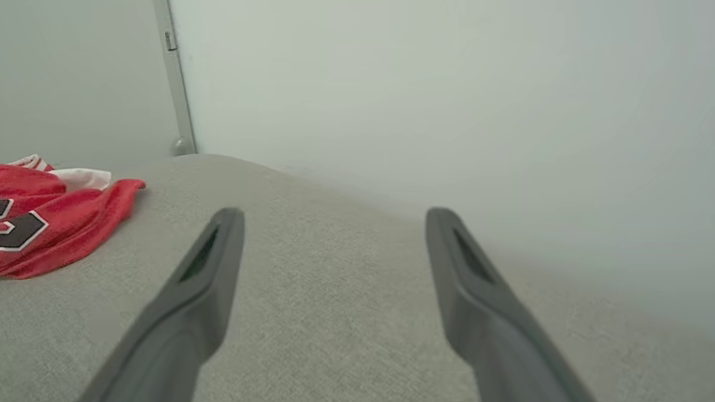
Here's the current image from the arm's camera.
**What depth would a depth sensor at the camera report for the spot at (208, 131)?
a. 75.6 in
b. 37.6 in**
b

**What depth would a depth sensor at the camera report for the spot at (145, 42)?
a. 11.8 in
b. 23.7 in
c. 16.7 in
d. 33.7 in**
d

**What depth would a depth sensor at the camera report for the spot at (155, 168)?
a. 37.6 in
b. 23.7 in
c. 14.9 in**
b

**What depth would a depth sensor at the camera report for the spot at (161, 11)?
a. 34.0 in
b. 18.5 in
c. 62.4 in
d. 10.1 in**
a

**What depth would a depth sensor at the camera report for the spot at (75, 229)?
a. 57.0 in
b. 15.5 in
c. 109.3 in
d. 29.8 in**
b

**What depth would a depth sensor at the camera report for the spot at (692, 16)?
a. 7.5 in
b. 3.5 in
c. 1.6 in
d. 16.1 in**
d

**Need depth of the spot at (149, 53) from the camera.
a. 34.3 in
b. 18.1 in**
a

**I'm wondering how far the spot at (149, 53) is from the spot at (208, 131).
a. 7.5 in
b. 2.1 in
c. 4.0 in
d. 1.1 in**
a

